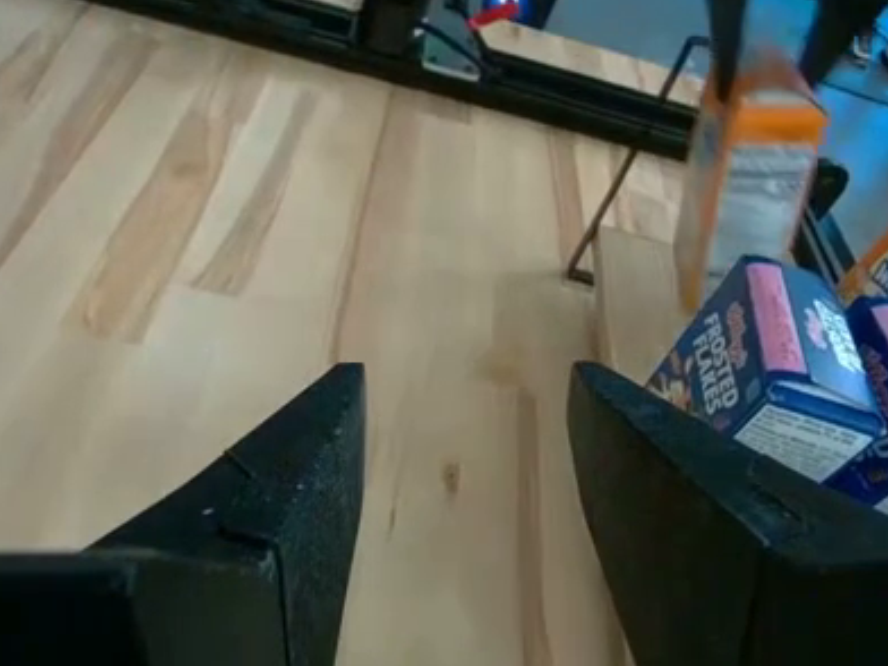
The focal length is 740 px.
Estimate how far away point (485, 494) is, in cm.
37.2
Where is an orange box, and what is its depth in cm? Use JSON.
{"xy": [760, 132], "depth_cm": 32.0}
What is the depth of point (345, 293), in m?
0.447
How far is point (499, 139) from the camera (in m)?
0.615
